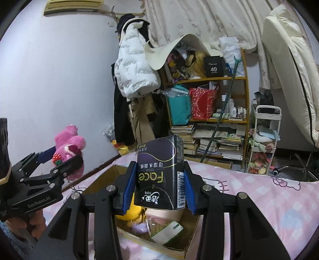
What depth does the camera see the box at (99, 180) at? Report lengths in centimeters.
26.8 centimeters
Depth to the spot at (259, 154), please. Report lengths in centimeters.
80.8 centimeters
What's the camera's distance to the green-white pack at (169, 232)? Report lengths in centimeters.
15.7 centimeters
